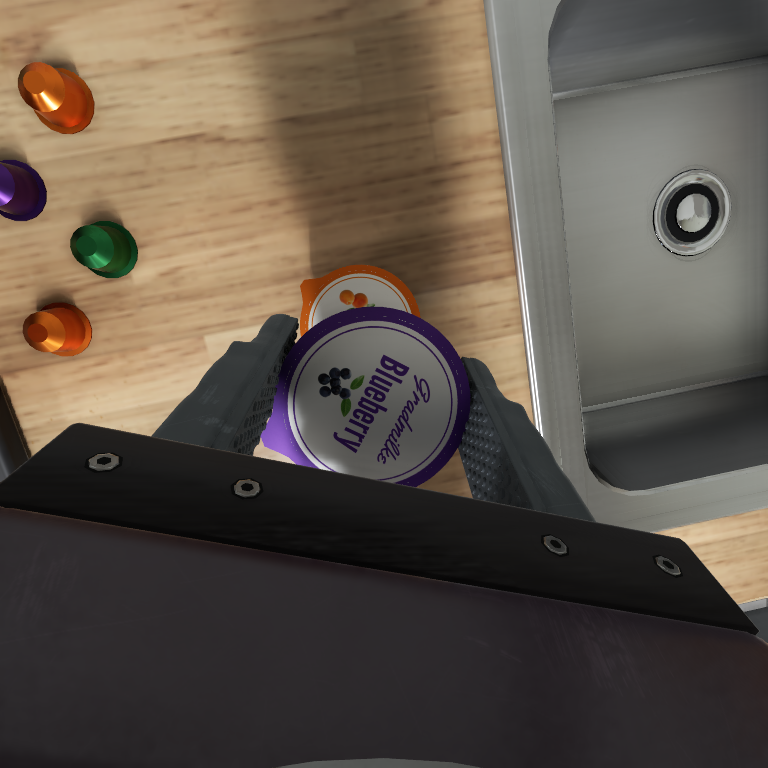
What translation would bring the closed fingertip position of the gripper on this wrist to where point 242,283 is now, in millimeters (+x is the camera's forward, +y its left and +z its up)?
(119, 94, 61)

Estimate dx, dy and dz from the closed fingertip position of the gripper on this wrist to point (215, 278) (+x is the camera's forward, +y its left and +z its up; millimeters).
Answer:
(117, 112, 64)

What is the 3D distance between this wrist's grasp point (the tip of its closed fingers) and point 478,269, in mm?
165

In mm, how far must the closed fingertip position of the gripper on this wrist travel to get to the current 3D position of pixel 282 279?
152

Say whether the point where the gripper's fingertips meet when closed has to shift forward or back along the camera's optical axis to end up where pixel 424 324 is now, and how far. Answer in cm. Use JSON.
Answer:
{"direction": "back", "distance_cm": 3.6}

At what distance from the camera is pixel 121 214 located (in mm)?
290

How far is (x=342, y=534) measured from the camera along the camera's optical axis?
0.208ft

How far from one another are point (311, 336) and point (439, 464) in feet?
0.212

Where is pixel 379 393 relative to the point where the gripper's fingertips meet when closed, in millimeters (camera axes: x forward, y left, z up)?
(-32, -2, -12)

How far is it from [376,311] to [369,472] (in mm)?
57

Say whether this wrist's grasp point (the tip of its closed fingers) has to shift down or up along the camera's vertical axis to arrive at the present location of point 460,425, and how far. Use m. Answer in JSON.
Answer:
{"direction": "down", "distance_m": 0.024}

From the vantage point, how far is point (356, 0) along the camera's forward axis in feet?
0.906

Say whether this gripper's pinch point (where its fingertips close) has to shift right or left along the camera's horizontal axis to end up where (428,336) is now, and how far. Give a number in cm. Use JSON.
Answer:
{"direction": "right", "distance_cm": 1.9}

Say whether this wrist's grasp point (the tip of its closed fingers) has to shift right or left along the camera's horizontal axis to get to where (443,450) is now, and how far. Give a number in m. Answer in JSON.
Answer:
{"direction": "right", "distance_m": 0.025}

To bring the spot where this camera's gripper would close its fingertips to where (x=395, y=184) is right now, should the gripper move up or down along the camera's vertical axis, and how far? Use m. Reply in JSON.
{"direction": "up", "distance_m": 0.127}

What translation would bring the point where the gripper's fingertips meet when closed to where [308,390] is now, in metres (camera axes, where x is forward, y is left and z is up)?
(-0.035, 0.022, -0.011)

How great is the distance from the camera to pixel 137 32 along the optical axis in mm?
270

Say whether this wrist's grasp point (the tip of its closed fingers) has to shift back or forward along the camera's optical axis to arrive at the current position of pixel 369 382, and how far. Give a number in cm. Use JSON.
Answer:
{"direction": "back", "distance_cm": 3.3}

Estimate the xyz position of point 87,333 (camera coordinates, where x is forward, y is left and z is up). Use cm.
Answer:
(30.2, 20.3, 3.5)

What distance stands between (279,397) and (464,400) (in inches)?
2.53
